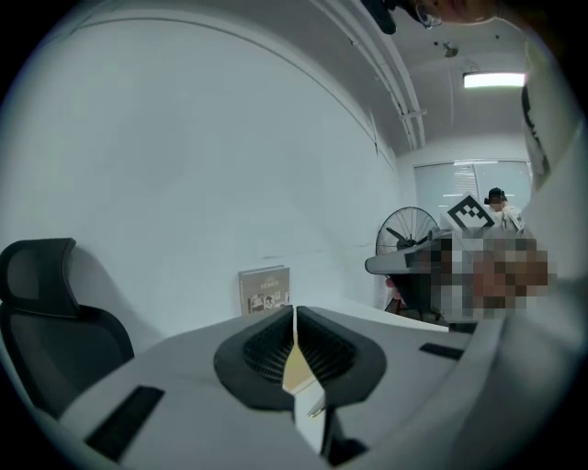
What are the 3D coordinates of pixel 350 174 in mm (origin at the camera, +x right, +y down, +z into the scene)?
(373, -401, 831)

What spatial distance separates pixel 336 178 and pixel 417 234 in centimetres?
110.3

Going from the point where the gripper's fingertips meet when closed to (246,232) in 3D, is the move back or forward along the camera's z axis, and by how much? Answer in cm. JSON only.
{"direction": "forward", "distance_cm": 31.5}

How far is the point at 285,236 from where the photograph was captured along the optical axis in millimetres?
518

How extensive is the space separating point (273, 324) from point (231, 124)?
1.790 ft

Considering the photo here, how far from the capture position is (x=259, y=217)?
1.480 ft

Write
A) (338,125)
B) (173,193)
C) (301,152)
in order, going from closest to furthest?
(173,193) < (301,152) < (338,125)

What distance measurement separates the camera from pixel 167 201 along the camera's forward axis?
0.278 metres

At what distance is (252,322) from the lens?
0.078 meters

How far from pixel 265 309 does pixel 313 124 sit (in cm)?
87.4

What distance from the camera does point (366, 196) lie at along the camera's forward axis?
0.989m

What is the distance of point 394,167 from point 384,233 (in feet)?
4.842

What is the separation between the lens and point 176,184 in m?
0.290

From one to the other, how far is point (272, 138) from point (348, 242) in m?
0.693

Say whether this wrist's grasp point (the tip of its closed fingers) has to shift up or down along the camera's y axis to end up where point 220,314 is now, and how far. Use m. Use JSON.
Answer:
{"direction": "down", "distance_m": 0.192}

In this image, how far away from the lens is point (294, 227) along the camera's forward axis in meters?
0.545

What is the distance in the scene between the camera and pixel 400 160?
2.010 meters

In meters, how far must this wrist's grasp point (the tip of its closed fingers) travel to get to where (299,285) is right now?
0.490

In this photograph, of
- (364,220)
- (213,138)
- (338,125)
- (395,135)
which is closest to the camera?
(213,138)

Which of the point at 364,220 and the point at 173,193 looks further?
the point at 364,220

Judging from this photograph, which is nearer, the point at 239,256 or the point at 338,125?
the point at 239,256

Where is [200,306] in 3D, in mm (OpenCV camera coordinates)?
(-269, 205, 334)

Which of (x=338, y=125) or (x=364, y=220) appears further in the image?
(x=364, y=220)

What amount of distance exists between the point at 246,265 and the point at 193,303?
19.6 centimetres

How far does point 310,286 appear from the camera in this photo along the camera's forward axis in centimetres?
61.7

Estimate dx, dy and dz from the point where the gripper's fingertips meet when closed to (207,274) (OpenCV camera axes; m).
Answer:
(-0.253, 0.058, 0.240)

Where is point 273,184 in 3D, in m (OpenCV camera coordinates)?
(-0.073, -0.187, 0.479)
